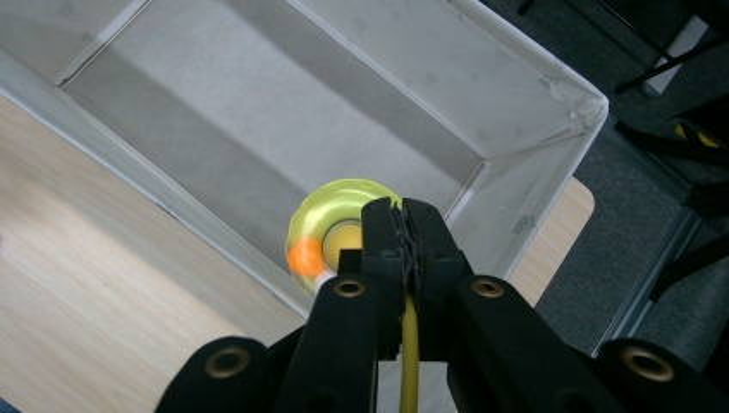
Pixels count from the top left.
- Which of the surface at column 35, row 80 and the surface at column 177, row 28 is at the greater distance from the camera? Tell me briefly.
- Farther: the surface at column 177, row 28
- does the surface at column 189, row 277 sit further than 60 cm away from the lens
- No
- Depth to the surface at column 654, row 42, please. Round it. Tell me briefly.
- 131 cm, roughly.
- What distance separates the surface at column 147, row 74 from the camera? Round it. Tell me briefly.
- Roughly 44 cm from the viewpoint.
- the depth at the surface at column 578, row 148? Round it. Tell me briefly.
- 30 cm, roughly.
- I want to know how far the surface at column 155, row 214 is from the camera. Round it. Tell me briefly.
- 43 cm.
